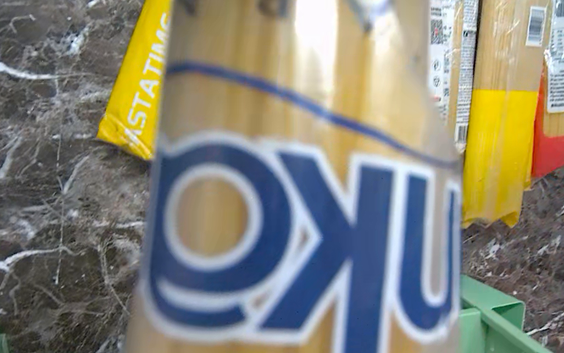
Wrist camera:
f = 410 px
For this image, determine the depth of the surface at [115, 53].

The surface at [115, 53] sits about 16.6 in away.

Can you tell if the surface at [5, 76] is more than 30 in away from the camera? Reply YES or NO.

NO

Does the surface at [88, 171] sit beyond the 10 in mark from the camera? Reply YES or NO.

YES

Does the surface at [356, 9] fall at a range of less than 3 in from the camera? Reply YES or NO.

YES

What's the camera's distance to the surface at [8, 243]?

16.8 in.

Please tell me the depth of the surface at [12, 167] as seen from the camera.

Looks like 16.5 in.

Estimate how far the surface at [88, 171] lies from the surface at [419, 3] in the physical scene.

About 16.8 in apart.

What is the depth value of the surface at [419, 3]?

About 2.3 in.

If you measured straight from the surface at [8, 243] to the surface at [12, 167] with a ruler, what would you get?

It comes to 2.8 in.

